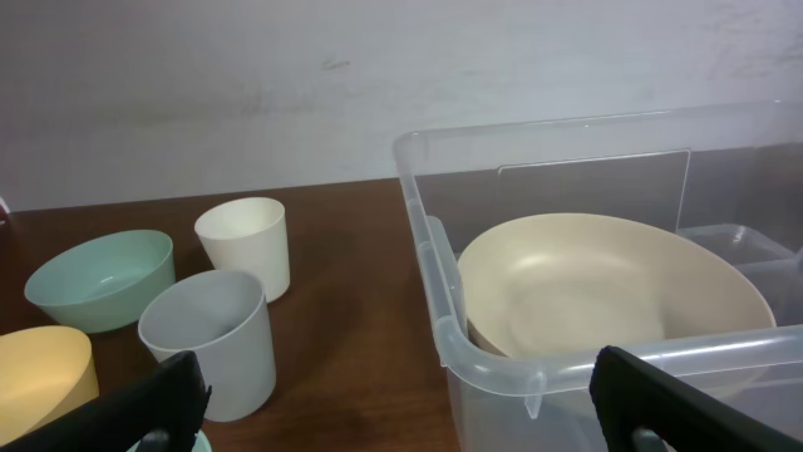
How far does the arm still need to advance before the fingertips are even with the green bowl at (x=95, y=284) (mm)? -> 272
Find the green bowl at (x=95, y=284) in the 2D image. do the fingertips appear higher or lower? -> lower
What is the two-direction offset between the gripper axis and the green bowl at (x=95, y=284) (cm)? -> left by 31.4 and down by 16.1
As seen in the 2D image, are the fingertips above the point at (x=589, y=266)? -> no
